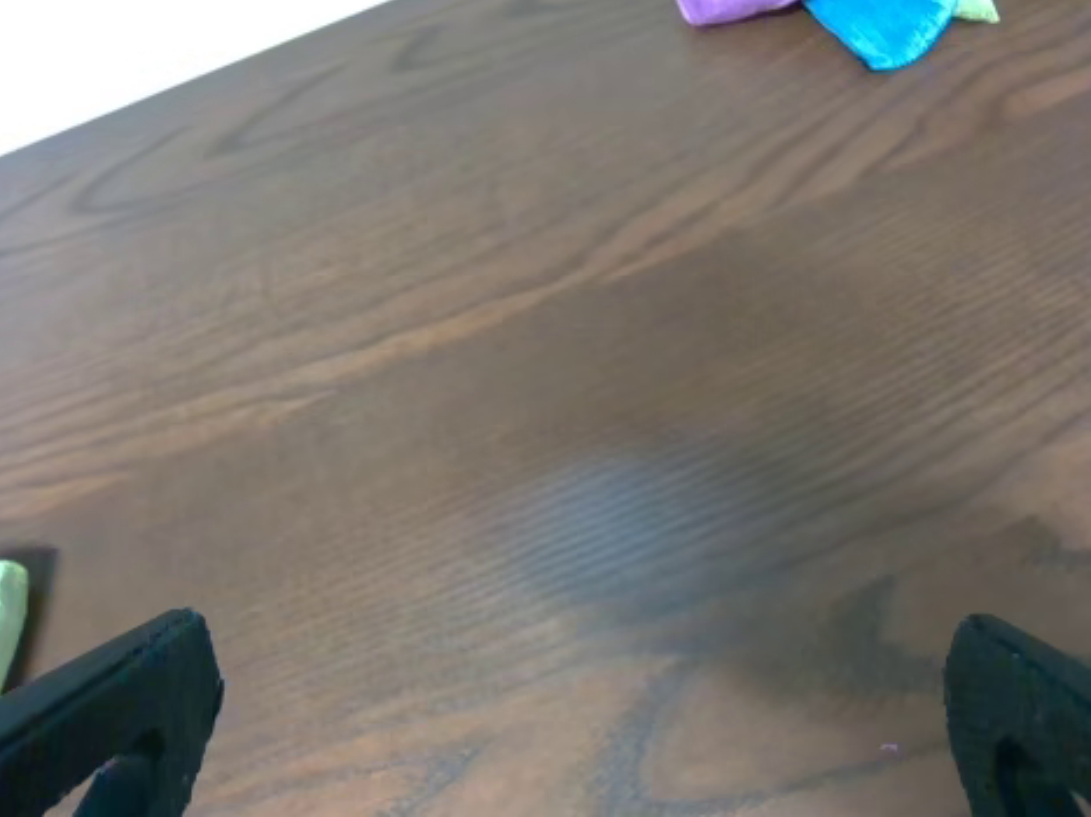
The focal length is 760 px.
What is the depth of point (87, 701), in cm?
7.2
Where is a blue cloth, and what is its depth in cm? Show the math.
Pixel: (886, 12)
Edge pixels: (823, 23), (947, 23)
Apparent size = 947 − 823 = 124 px
Physical size ≈ 6.7 cm
Distance from the camera = focal length × physical size ÷ apparent size = 760 × 6.7 ÷ 124 = 41.1 cm
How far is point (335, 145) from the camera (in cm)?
48.9
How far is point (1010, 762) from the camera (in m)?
0.082
